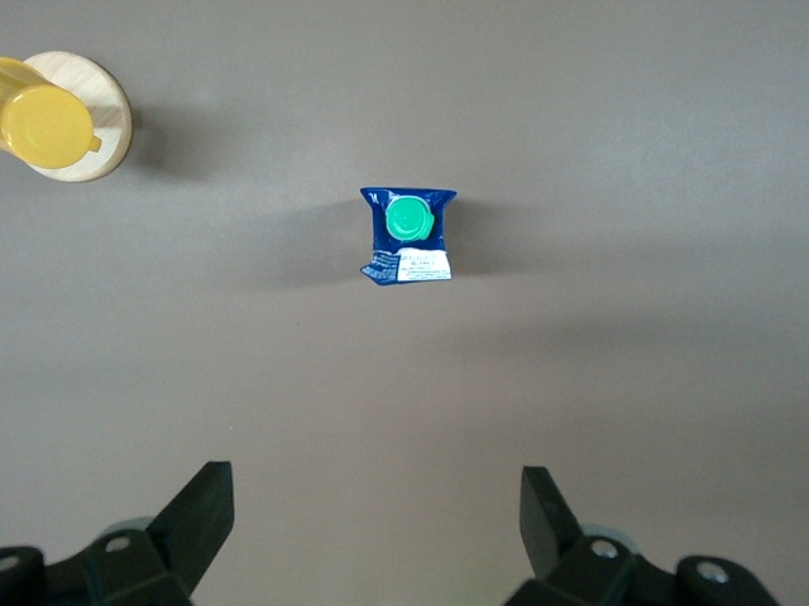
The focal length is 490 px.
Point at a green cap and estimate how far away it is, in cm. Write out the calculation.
Position in the image: (408, 217)
Endpoints: (386, 219), (434, 219)
Span in the image = 434 - 386 = 48 px
True span: about 3.4 cm
Distance from the camera = focal length * true span / span in the image = 490 * 3.4 / 48 = 34.7 cm
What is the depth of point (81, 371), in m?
0.576
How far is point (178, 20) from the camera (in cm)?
50.6
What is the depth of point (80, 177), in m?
0.517
